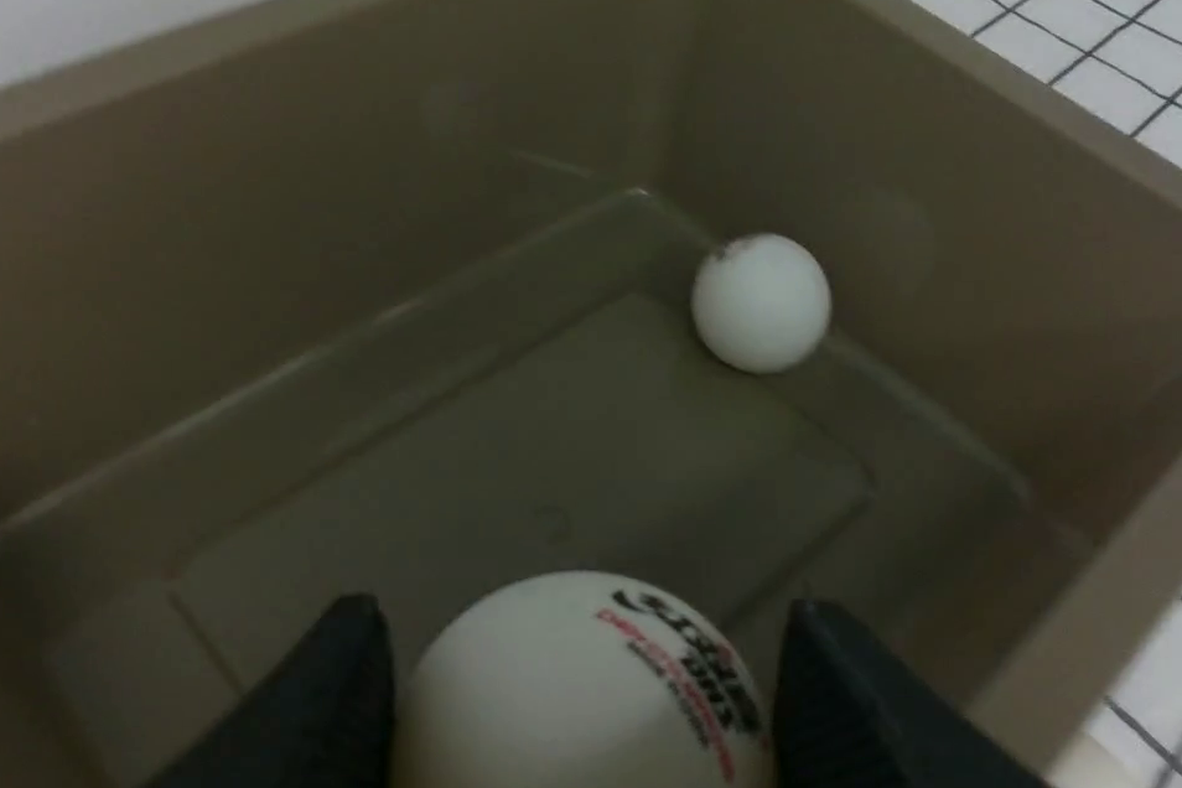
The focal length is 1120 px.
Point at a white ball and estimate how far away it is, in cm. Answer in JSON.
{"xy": [763, 295], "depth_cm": 31.0}
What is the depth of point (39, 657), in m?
0.247
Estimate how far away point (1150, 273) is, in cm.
27.9
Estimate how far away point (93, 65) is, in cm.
23.7
